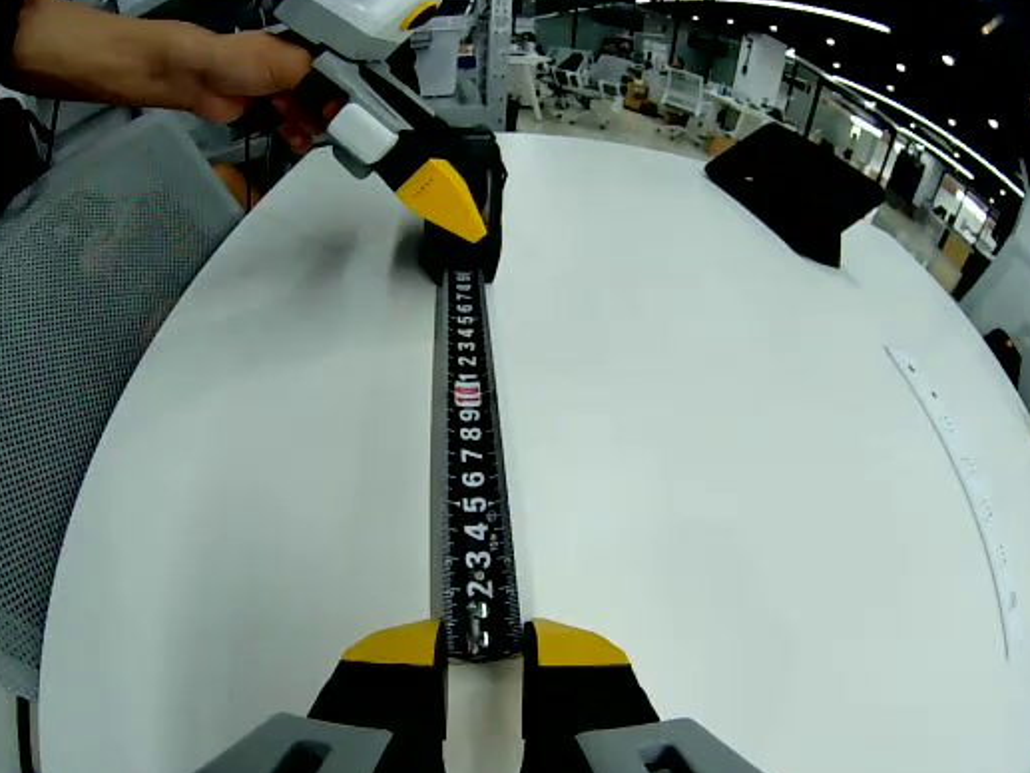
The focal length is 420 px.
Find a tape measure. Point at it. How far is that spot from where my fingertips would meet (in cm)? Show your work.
Where the fingertips would meet: pixel (499, 607), depth ≈ 12.5 cm
Tape measure: pixel (475, 532), depth ≈ 13.1 cm
Forward = object depth − fingertip depth = 13.1 − 12.5 = 0.6 cm
Right of the fingertips ≈ -0.8 cm
Down from the fingertips ≈ -2.4 cm
Distance = √(forward² + right² + down²) = √(0.6² + (-0.8)² + (-2.4)²) = 2.6 cm
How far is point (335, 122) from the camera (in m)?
0.167
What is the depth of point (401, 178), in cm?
18.8
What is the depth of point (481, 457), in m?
0.152
